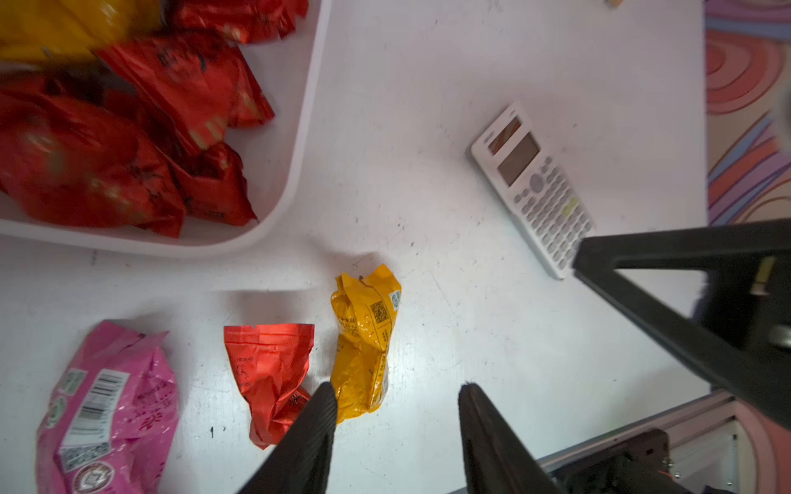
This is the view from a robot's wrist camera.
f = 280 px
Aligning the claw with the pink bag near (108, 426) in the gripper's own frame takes 14.9 centimeters to the left and 5.5 centimeters down.
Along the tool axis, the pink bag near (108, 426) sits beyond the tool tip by 2.5 centimeters.
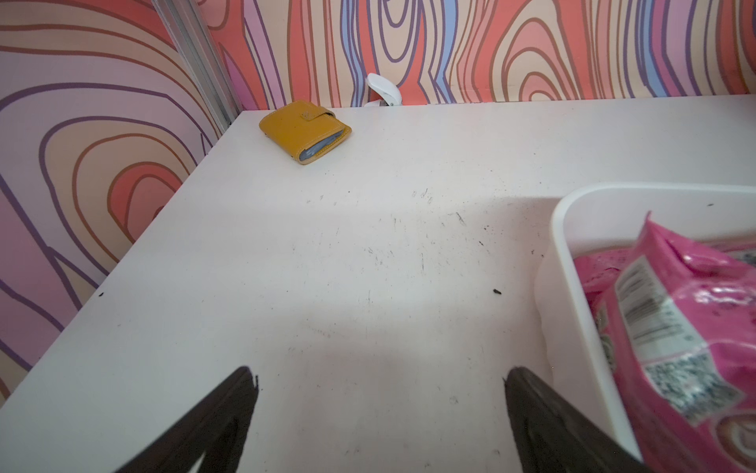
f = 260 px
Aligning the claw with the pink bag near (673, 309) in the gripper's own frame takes 9.5 centimeters to the right and 2.9 centimeters up.
